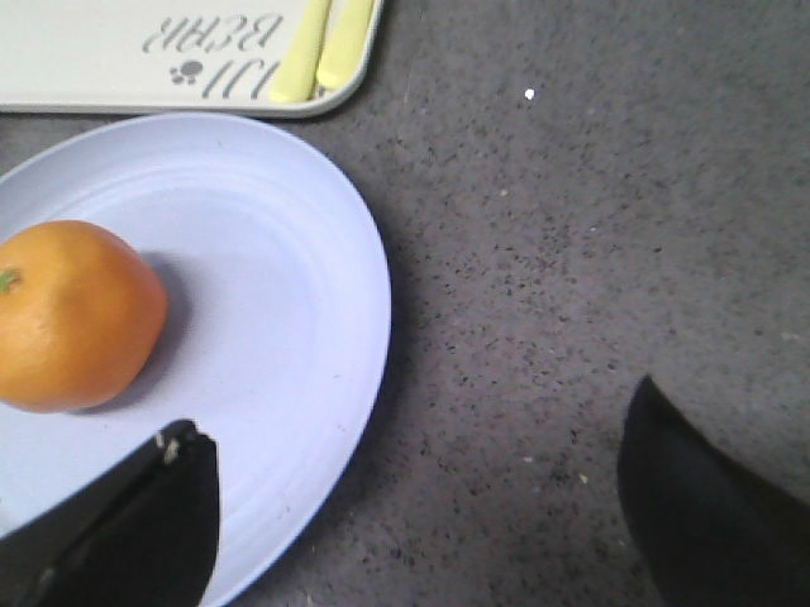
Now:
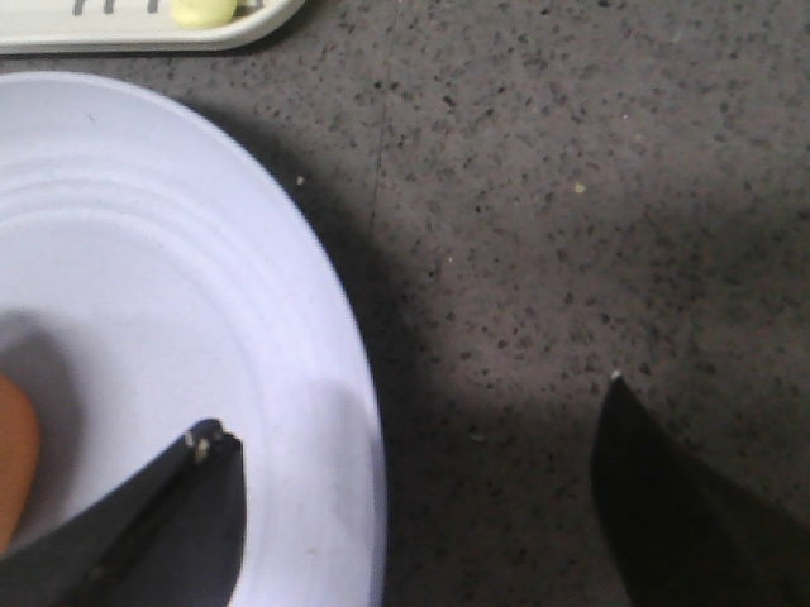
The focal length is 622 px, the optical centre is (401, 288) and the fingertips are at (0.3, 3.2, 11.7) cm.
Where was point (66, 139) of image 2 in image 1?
[197, 156]
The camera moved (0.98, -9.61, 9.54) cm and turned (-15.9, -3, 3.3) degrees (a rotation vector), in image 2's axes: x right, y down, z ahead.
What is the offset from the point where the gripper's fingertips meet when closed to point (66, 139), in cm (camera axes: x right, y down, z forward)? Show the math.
Match in image 1: (197, 156)
Lens distortion: small
With the camera's turn undone = (197, 156) rotated by (15.9, 3, -3.3) degrees = (201, -24)
Disparity in y = -24 − 139 = -163 px
Pixels from centre = -24 − 288 = -312 px
Depth = (focal length × move down − pixels from centre × move ahead) / disparity = (622 × (-9.61) − (-312) × 9.54) / (-163) = (-5977.42 − (-2976.48)) / (-163) = -3000.94 / (-163) = 18.4 cm
Right of the camera = (x − centre x) × depth / focal length = (66 − 401) × 18.4 / 622 = -9.9 cm
Down from the camera = (y − centre y) × depth / focal length = (139 − 288) × 18.4 / 622 = -4.4 cm
From the fingertips = (right, down, depth) − fingertips = (-9.9, -4.4, 18.4) − (0.3, 3.2, 11.7) = (-10.2, -7.6, 6.7) cm
Would closing now pinch that exact spot? no
